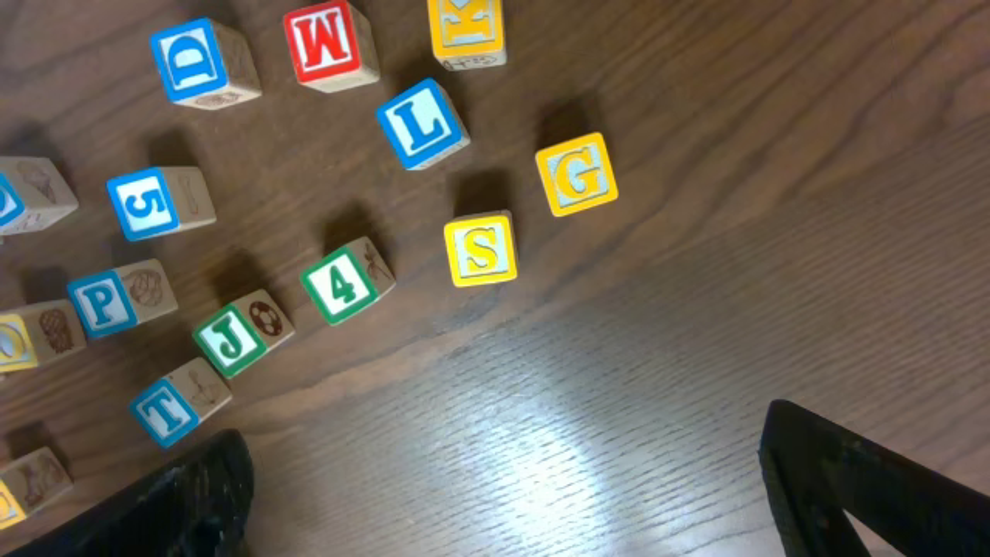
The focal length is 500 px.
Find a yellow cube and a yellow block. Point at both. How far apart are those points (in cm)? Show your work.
Yellow cube: at (576, 164), depth ≈ 21.8 cm
Yellow block: at (483, 44), depth ≈ 21.1 cm
Gap across the image ≈ 6.4 cm
Depth gap = 21.8 - 21.1 = 0.7 cm
Straight-line distance = √(gap across the image² + depth gap²) = √(6.4² + 0.7²) = 6.4 cm
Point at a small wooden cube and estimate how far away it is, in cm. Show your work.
Location: (39, 201)
Opposite edges: (39, 158), (39, 229)
Span in the image = 229 - 158 = 71 px
Actual span ≈ 3.7 cm
Depth = focal length · actual span / span in the image = 500 · 3.7 / 71 = 26.1 cm
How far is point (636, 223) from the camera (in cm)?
25.0
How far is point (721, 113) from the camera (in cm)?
23.6
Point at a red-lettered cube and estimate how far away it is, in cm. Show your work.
Location: (328, 30)
Opposite edges: (291, 57), (372, 36)
Span in the image = √((372 - 291)² + (57 - 36)²) = 84 px
Actual span ≈ 3.8 cm
Depth = focal length · actual span / span in the image = 500 · 3.8 / 84 = 22.6 cm
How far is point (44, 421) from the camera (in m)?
0.303
